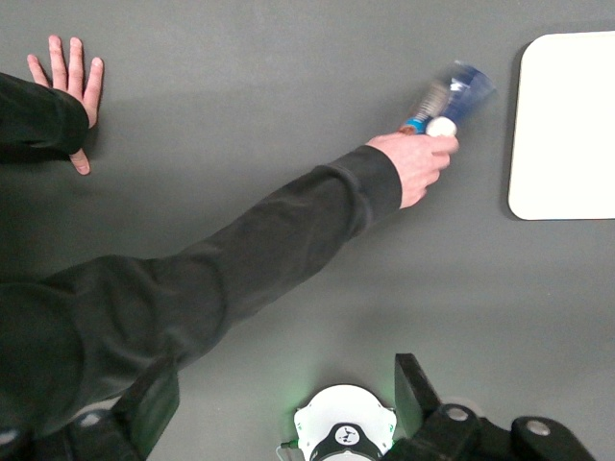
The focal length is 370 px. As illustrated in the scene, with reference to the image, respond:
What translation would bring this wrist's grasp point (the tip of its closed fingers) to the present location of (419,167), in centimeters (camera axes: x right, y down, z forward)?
(12.8, -12.5, 23.3)

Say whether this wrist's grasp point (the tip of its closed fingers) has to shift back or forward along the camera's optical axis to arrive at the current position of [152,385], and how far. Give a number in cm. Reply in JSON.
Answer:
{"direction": "back", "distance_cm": 3.5}

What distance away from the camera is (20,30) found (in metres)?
0.452

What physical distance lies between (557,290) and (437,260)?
0.656 feet

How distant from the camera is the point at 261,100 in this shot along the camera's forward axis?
1.578ft

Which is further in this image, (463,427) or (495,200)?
(495,200)

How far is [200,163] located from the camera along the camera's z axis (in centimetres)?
51.0

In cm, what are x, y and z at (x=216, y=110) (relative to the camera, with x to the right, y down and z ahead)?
(-12.2, -16.3, 48.6)

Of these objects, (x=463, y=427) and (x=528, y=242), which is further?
(x=528, y=242)

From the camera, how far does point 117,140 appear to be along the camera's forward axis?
0.498 meters

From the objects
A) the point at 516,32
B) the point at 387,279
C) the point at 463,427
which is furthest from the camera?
the point at 387,279

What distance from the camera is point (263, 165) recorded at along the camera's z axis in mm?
510

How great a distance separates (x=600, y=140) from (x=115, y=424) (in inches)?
24.13

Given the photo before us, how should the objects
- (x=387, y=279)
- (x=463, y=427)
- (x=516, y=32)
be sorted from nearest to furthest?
(x=463, y=427) < (x=516, y=32) < (x=387, y=279)

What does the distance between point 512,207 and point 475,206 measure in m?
0.051

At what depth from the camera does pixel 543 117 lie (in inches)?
18.94

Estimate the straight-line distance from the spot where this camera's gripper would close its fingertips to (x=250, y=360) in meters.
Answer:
0.493

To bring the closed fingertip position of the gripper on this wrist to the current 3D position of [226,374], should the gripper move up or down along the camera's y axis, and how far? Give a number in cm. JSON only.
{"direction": "down", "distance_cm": 18.2}

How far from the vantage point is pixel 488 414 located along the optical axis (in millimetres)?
650

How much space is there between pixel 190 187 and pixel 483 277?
0.455 meters

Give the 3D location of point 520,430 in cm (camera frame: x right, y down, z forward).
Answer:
(5.3, 4.9, 9.3)

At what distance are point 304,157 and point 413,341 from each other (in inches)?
13.59

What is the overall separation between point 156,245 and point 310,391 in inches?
14.02

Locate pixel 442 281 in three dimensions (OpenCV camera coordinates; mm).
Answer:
(203, 71, 572)

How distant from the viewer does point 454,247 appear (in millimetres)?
553

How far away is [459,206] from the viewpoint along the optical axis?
533 millimetres
